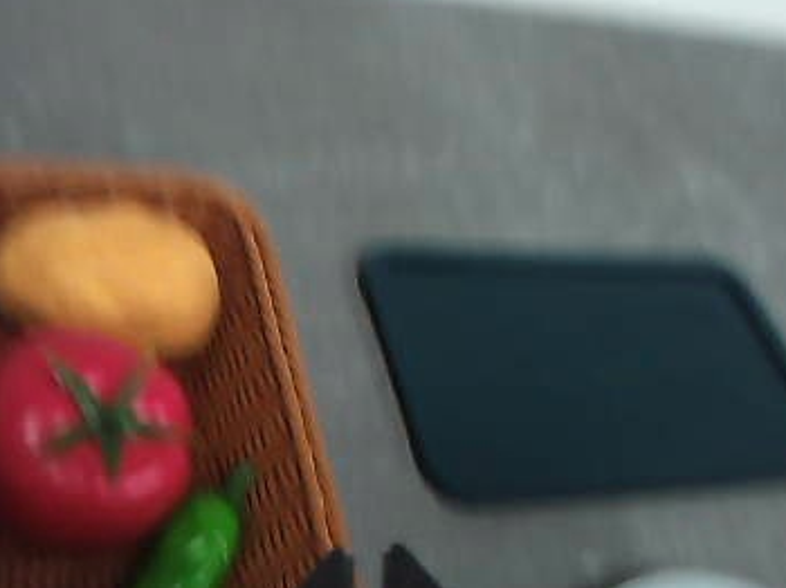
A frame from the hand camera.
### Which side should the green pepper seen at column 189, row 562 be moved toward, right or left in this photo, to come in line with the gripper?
Right.

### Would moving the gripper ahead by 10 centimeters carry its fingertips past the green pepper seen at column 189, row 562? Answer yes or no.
No.

